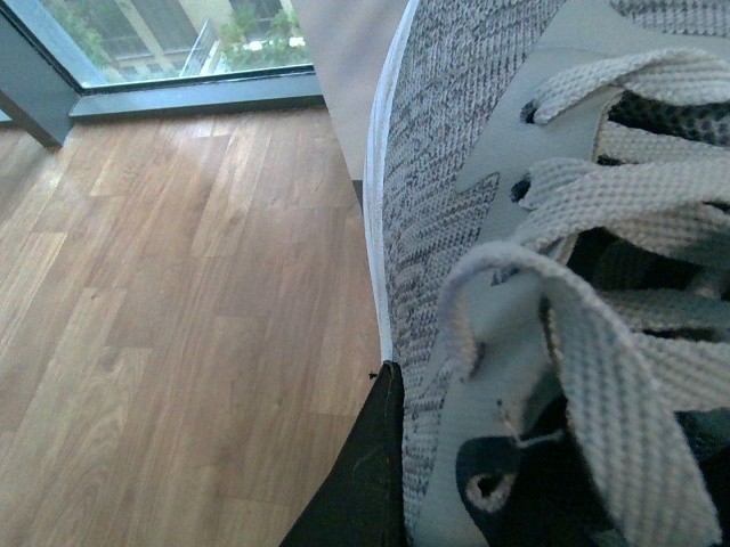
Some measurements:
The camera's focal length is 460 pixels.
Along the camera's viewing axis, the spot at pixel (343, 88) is 23.2 in out.
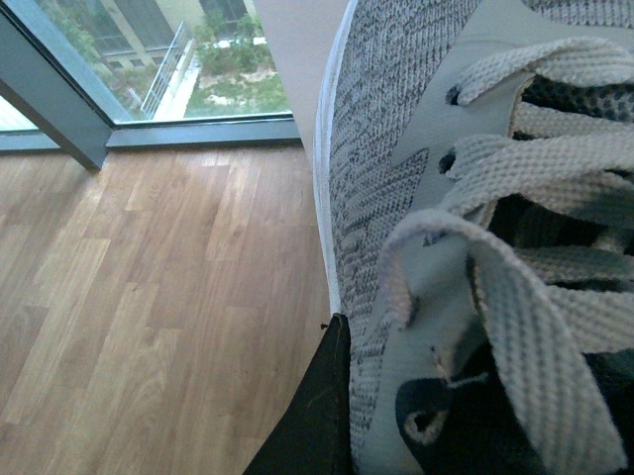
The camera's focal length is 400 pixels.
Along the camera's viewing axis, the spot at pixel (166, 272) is 39.8 in out.
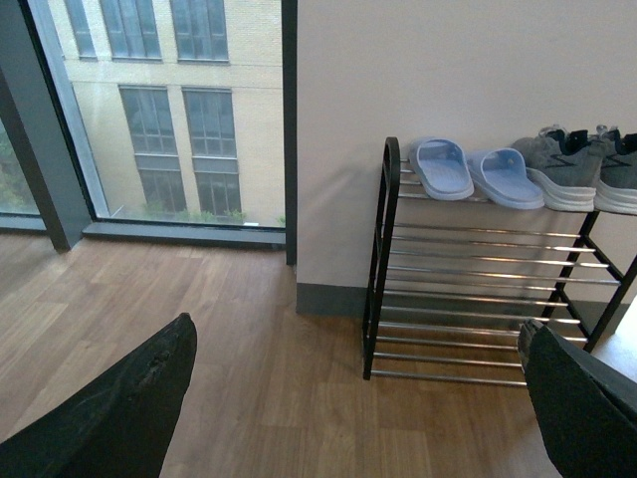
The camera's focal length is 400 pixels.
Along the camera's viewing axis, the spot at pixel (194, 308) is 47.7 in out.
